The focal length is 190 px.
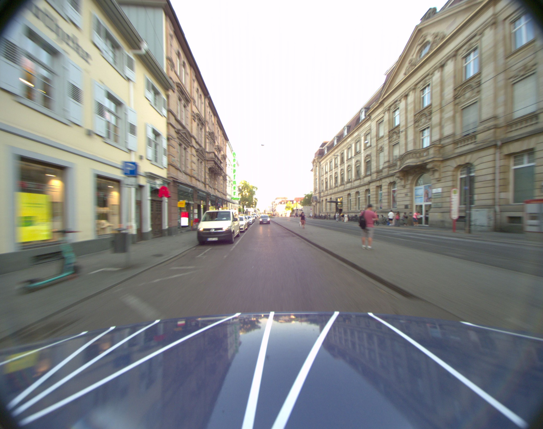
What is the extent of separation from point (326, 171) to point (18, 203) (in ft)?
174

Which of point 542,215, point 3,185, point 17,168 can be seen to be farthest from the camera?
point 542,215

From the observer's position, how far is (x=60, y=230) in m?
6.37

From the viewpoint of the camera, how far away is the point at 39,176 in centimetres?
666

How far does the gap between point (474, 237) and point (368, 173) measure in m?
22.3

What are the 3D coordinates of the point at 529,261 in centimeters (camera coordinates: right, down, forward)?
(817, 144, 608)

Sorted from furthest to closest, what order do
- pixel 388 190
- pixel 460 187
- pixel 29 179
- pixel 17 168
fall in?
pixel 388 190
pixel 460 187
pixel 29 179
pixel 17 168

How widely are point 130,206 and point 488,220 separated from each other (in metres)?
22.7

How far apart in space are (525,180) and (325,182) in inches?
1589

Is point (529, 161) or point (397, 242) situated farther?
point (529, 161)

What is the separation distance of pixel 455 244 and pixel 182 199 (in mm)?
17287

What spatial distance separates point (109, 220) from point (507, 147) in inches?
975

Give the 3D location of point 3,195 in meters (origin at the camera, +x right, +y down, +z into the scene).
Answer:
(-6.81, -0.53, 4.82)

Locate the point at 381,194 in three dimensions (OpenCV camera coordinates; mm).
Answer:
(15866, -3260, 27773)

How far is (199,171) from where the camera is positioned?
20022 millimetres

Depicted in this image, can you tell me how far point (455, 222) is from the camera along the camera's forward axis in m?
16.1

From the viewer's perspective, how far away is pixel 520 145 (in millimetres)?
12424

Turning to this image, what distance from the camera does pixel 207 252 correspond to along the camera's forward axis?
8713 mm

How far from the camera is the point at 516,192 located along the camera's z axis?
43.2 feet

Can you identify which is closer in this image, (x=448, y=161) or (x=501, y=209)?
(x=501, y=209)

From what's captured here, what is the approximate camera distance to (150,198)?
1143 cm

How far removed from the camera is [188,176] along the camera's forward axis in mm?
16992

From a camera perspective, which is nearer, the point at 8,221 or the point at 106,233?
the point at 8,221
